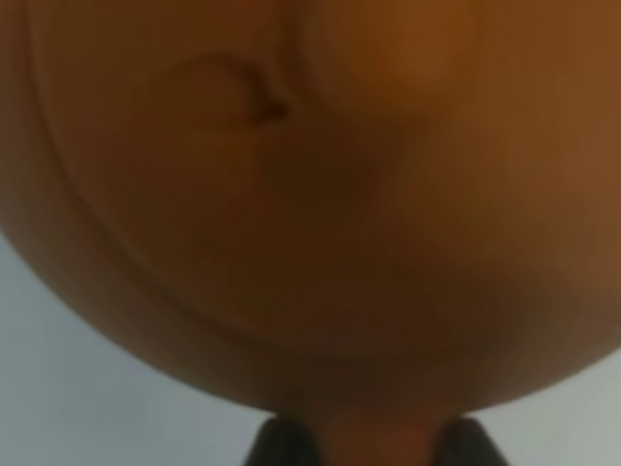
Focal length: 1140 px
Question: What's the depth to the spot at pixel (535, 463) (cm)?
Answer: From where the picture was taken, the spot at pixel (535, 463) is about 21.3 cm away.

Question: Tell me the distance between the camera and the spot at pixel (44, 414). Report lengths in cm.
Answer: Seen from the camera, the spot at pixel (44, 414) lies at a depth of 21.9 cm.

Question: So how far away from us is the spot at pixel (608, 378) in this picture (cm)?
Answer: In camera coordinates, the spot at pixel (608, 378) has a depth of 20.4 cm.

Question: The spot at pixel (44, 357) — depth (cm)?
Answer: Seen from the camera, the spot at pixel (44, 357) lies at a depth of 21.2 cm.

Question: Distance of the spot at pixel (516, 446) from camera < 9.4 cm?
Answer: No.

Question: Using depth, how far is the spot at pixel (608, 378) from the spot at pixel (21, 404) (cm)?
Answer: The spot at pixel (608, 378) and the spot at pixel (21, 404) are 10.7 cm apart.

